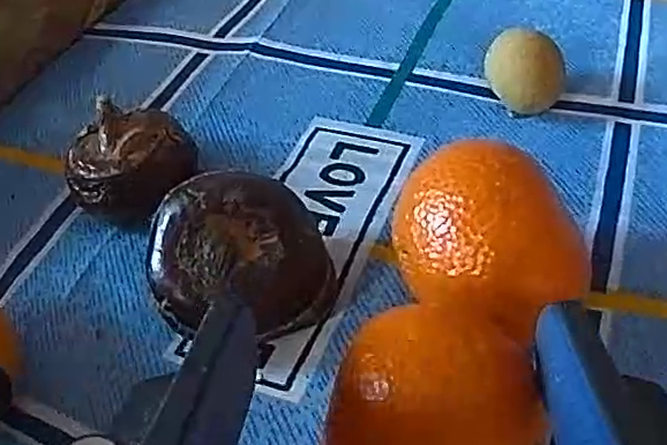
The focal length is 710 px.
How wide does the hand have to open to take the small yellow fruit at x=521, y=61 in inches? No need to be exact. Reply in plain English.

I'd put it at 1 inch.

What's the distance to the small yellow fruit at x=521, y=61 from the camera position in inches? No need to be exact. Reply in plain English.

9 inches, roughly.

